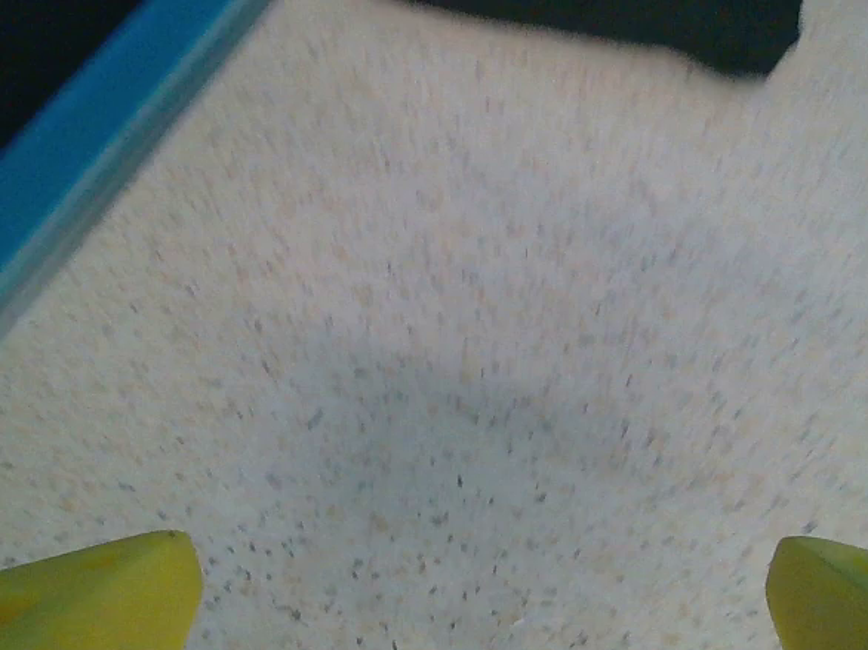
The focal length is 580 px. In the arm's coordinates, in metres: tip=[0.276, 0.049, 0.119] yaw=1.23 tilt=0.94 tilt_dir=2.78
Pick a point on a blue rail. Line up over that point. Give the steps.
Blue rail: at (104, 148)
Spot straight below the gripper: (473, 603)
Gap right in the image ≈ -0.178 m
Gap up in the image ≈ 0.195 m
Image right, in the arm's axes = (cos(yaw), sin(yaw)) = (cos(1.23), sin(1.23)) = (0.334, 0.942)
Image up, in the arm's axes = (-sin(yaw), cos(yaw)) = (-0.942, 0.334)
Move = gap right × image right + gap up × image up = -0.178 × (0.334, 0.942) + 0.195 × (-0.942, 0.334) = (-0.243, -0.103) m
New position = tip + move = (0.276, 0.049) + (-0.243, -0.103) = (0.033, -0.054) m
Length of the move = √((-0.243)² + (-0.103)²) = 0.264 m
Lined up before moving (within 0.02 m)? 0.264 ≥ 0.02, so no
